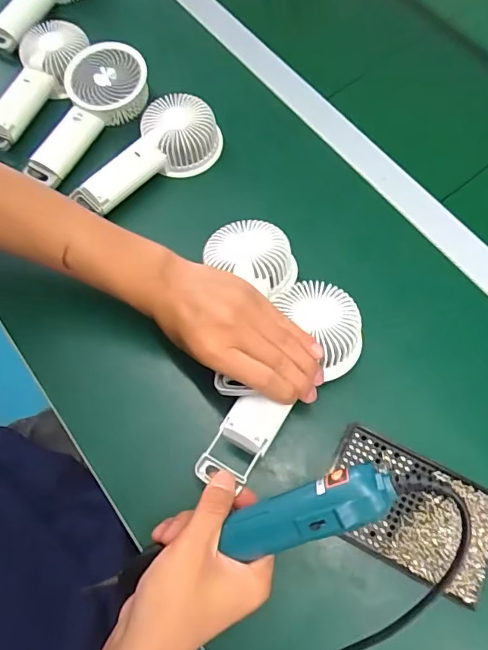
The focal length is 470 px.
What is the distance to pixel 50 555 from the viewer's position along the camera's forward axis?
40.8 centimetres

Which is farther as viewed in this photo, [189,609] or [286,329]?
[286,329]

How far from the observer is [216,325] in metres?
0.34

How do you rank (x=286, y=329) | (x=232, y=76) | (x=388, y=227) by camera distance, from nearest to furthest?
(x=286, y=329)
(x=388, y=227)
(x=232, y=76)

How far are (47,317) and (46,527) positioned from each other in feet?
0.68

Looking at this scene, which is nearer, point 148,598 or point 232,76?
point 148,598

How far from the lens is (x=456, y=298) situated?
1.508 ft

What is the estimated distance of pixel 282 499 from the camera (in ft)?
1.02

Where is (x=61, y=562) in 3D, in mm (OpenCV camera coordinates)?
(-161, 209, 411)

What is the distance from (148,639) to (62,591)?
15.0cm

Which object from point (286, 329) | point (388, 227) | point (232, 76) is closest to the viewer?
point (286, 329)

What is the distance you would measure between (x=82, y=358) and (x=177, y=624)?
291 mm

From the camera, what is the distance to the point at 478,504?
0.38m

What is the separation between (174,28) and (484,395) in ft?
1.81

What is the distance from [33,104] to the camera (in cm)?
52.9

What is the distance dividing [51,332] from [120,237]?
179 mm

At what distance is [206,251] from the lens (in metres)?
0.43

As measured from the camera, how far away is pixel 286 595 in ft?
1.25

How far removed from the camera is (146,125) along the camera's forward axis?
0.48 meters

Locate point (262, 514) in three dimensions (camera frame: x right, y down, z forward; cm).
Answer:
(1.2, 12.4, 30.8)

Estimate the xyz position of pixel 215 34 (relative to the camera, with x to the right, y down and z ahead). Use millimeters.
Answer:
(-34, -348, 561)

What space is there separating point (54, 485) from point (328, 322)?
1.017ft

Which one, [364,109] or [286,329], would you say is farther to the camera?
[364,109]
